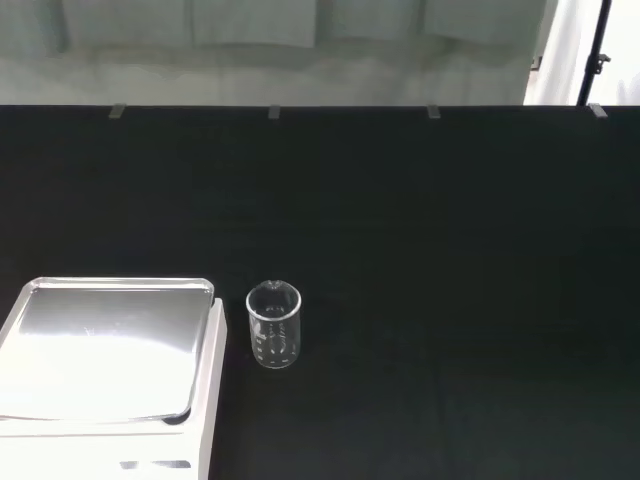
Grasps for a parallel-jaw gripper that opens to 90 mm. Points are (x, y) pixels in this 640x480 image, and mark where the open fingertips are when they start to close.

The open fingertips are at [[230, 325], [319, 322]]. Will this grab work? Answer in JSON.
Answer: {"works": true}

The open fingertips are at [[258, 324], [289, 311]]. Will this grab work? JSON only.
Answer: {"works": false, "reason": "too_narrow"}

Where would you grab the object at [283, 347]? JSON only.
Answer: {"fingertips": [[237, 320], [311, 315]]}

